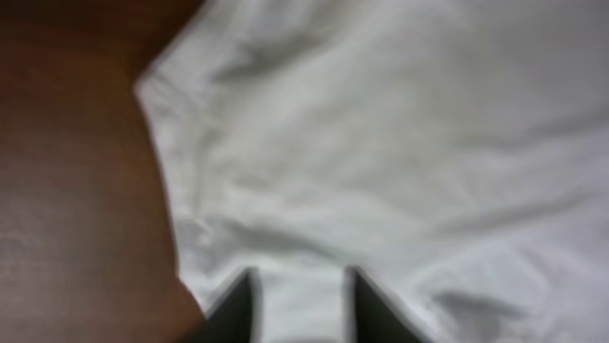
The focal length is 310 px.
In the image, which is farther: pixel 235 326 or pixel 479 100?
pixel 479 100

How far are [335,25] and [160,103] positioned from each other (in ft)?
0.361

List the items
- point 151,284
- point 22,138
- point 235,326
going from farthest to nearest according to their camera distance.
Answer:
point 151,284 > point 22,138 > point 235,326

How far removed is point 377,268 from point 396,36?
0.159 m

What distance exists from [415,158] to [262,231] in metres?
0.114

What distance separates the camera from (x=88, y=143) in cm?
17.5

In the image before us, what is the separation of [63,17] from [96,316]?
183 millimetres

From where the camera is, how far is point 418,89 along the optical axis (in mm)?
197

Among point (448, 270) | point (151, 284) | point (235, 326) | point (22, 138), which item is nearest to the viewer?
point (235, 326)

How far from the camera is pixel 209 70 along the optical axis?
0.571ft

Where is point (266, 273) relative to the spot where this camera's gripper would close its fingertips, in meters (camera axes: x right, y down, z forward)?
(-0.026, 0.037, 0.120)

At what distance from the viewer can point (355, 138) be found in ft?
0.653

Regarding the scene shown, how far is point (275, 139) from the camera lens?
0.191 meters

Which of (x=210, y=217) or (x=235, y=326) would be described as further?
(x=210, y=217)

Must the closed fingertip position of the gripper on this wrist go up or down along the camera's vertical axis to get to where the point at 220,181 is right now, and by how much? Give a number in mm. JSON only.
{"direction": "up", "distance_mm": 28}

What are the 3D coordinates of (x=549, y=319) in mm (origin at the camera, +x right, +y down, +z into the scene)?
(219, 132, 274)

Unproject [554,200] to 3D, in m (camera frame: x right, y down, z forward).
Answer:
(0.193, 0.022, 0.238)

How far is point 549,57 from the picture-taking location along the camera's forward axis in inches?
8.08

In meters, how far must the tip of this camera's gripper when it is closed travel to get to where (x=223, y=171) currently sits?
0.113

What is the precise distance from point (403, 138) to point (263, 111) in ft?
0.307

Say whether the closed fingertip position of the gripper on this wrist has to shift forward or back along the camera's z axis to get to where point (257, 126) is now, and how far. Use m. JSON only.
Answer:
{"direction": "forward", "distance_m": 0.092}

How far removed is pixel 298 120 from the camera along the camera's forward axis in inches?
7.49

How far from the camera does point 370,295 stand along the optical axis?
0.073 m

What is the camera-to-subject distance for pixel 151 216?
193mm

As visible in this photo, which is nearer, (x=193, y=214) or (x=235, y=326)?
(x=235, y=326)

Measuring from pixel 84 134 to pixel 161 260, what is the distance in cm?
8.9

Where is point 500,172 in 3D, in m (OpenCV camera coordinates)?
(0.142, 0.000, 0.224)
